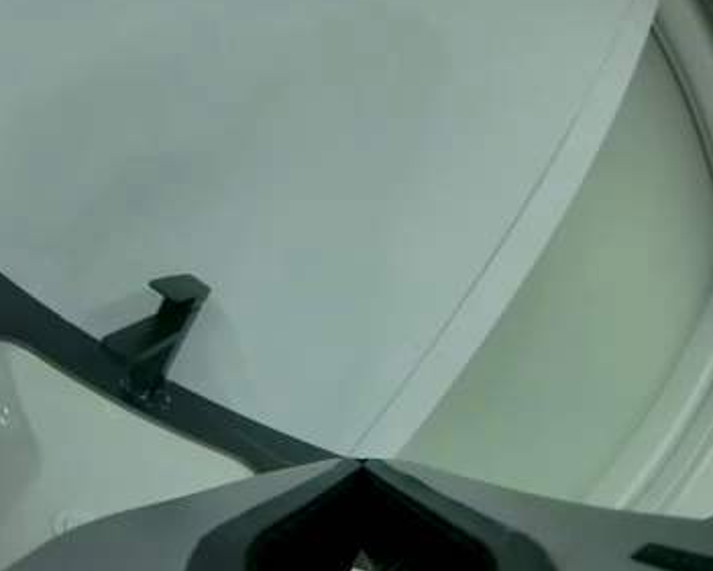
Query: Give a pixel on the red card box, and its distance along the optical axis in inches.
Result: I don't see any red card box in this image.
